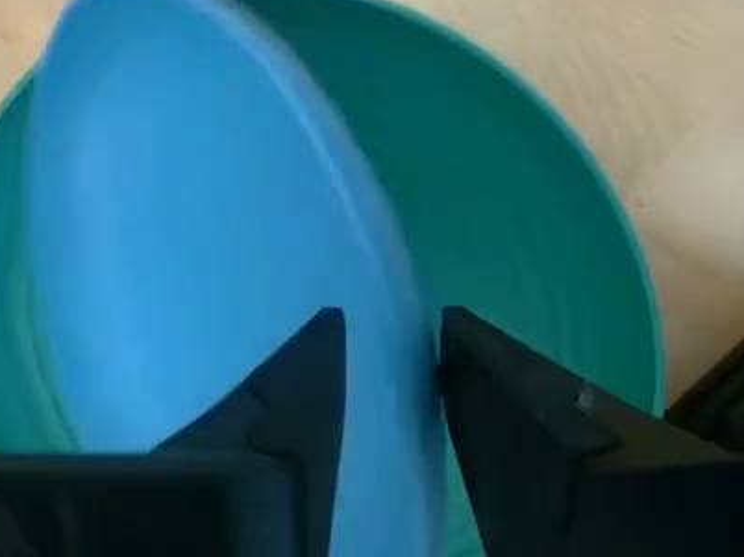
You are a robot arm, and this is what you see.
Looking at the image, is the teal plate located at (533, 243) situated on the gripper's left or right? Right, judging by the image.
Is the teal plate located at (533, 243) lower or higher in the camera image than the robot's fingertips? In the camera image, the teal plate located at (533, 243) appears higher than the robot's fingertips.
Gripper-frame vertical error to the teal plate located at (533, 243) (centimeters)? The gripper should go 2.1 cm down.
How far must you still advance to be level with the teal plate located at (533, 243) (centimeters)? Approx. 9.3 cm.
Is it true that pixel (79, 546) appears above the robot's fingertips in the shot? No.
